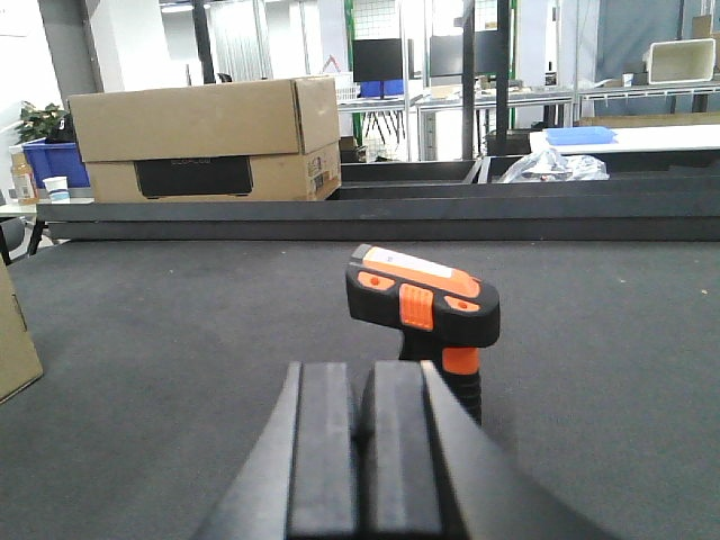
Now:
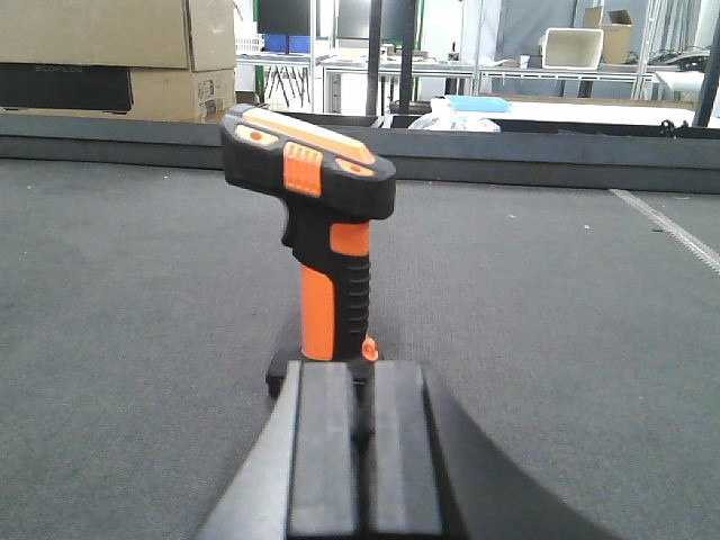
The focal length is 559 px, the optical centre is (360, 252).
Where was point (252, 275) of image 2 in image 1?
[368, 359]
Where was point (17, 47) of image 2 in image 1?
[156, 147]
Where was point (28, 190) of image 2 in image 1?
[171, 274]
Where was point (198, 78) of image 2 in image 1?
[308, 158]
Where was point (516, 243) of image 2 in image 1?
[628, 315]
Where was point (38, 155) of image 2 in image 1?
[176, 237]
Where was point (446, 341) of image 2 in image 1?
[558, 435]
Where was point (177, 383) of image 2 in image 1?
hidden
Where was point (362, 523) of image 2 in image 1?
on the gripper
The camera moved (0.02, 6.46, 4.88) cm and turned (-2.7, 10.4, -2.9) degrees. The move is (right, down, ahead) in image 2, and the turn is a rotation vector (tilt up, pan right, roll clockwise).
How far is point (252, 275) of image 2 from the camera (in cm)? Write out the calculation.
In image 1: (368, 359)
Lens distortion: small
With the camera's turn undone = (368, 359) rotated by (2.7, -10.4, 2.9) degrees = (261, 331)
Shift in y = 331 - 275 = 56 px
Pixels from centre = 331 - 252 = 79 px
Depth = (focal length · move down - pixels from centre · move ahead) / shift = (559 · 6.46 - 79 · 4.88) / 56 = (3611.14 - 385.52) / 56 = 3225.62 / 56 = 57.6 cm
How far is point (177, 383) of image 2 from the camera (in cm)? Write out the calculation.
In image 1: hidden, so can't triangulate
Estimated depth ≈ 40.0 cm
